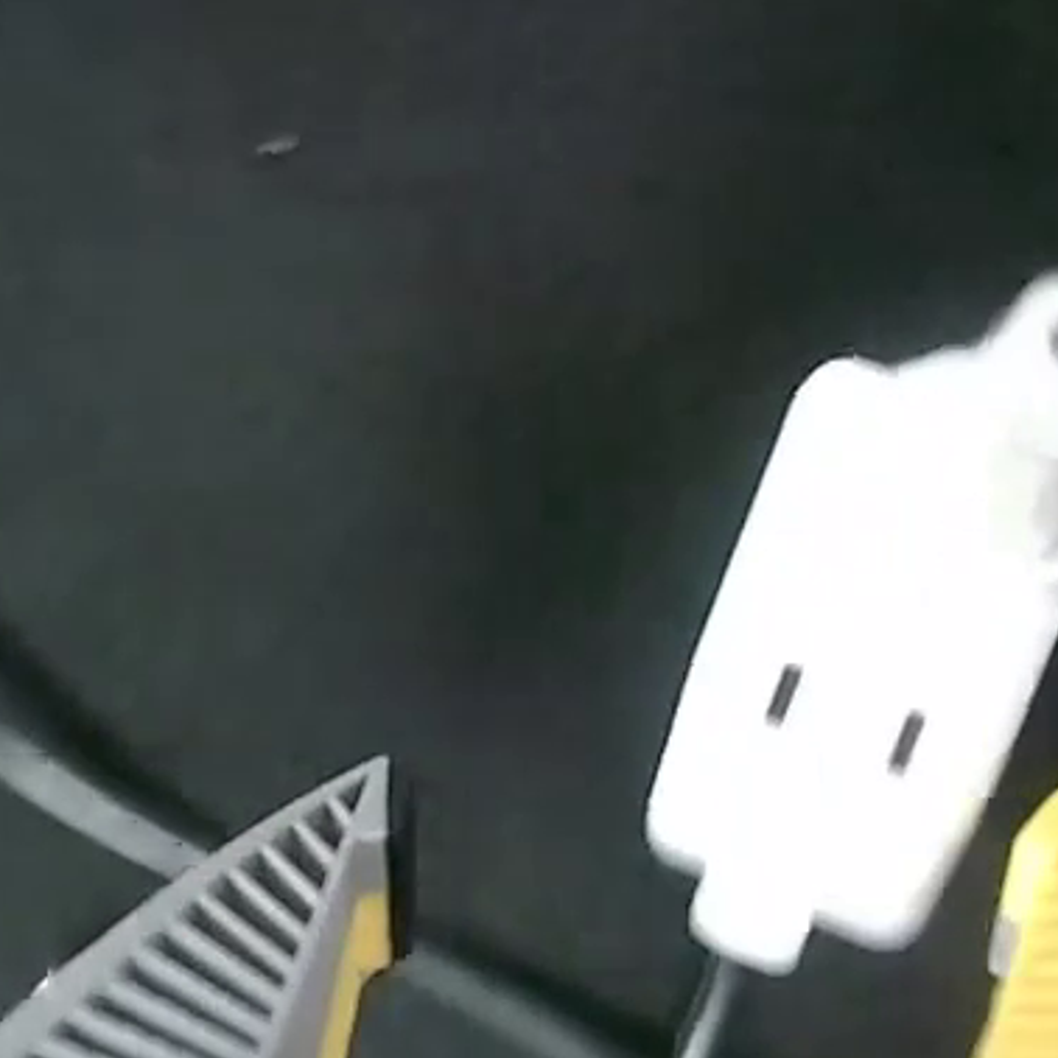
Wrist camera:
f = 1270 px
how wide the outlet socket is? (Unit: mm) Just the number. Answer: 29
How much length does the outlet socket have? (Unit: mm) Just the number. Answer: 76
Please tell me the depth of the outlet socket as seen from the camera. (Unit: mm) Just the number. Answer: 114
